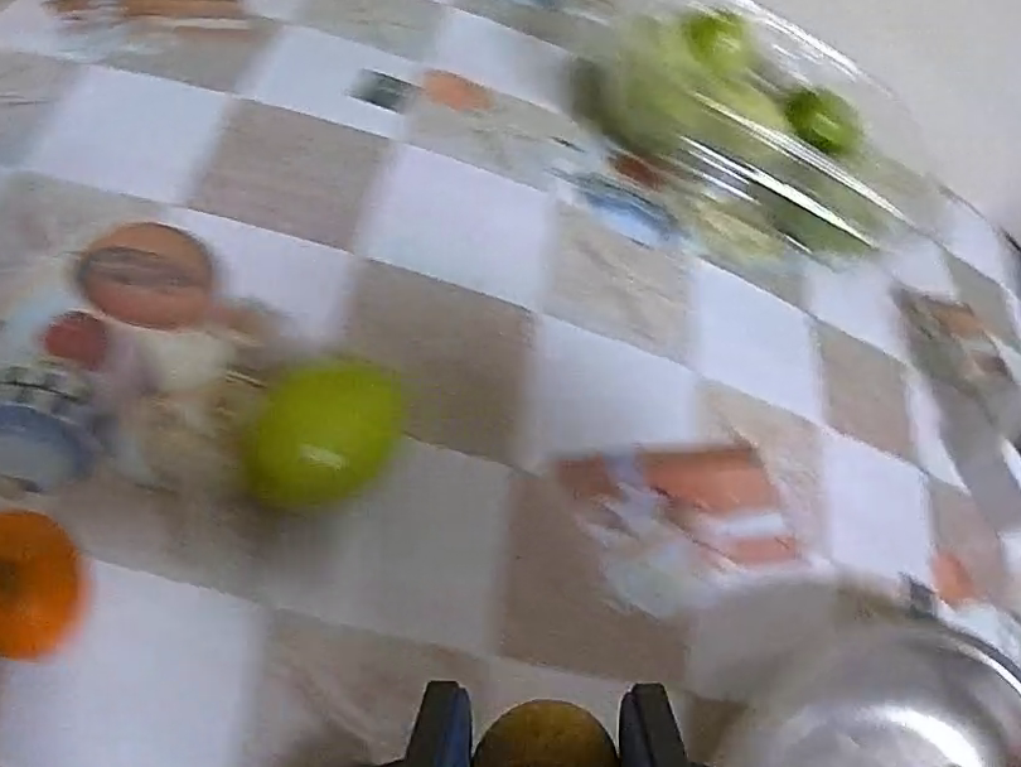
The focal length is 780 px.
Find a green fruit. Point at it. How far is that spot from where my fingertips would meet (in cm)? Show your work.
Where the fingertips would meet: pixel (534, 701), depth: about 13.1 cm
Green fruit: pixel (322, 434), depth: about 19.1 cm
Ahead = object depth - fingertip depth = 19.1 - 13.1 = 6.0 cm
Right of the fingertips: about -5.4 cm
Down from the fingertips: about -5.1 cm
Straight-line distance = sqrt(ahead^2 + right^2 + down^2) = sqrt(6.0^2 + (-5.4)^2 + (-5.1)^2) = 9.5 cm
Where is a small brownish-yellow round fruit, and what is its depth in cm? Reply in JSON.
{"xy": [546, 765], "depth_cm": 11.6}
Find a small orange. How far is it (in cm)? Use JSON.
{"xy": [14, 577], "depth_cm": 14.7}
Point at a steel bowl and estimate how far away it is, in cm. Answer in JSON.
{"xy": [840, 747], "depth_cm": 25.4}
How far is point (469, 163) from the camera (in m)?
0.288
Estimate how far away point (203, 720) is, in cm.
18.2
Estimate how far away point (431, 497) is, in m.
0.231
